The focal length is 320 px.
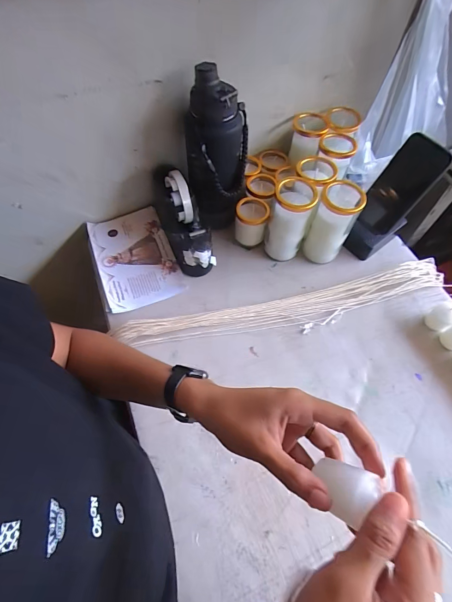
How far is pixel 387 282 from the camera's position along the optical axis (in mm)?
582

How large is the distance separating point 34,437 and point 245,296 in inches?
16.02

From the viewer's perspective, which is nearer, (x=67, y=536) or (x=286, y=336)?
(x=67, y=536)

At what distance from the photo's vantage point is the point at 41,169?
1.698 feet

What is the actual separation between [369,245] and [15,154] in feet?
2.016

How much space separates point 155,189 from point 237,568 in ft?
2.047

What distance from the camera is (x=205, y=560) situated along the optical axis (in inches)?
14.84

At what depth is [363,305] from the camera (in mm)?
568

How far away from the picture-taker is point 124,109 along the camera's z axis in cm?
50.3

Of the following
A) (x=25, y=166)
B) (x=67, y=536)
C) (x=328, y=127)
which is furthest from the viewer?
(x=328, y=127)

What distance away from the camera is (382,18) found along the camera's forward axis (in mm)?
537

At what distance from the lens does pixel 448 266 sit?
1028 millimetres

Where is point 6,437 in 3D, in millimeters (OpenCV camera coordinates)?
(-139, 87, 200)

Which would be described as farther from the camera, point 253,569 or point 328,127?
point 328,127

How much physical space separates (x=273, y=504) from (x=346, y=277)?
396 millimetres

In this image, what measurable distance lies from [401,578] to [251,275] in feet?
1.542

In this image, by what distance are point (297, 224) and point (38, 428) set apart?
0.448 m

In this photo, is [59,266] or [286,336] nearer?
[286,336]

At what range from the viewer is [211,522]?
0.399m

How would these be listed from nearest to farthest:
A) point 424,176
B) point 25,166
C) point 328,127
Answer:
point 25,166 → point 424,176 → point 328,127

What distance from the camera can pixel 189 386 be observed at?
0.297 m

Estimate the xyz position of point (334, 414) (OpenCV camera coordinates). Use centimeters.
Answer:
(8.5, 8.9, 24.6)

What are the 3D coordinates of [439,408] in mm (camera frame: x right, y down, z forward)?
(325, 164, 480)
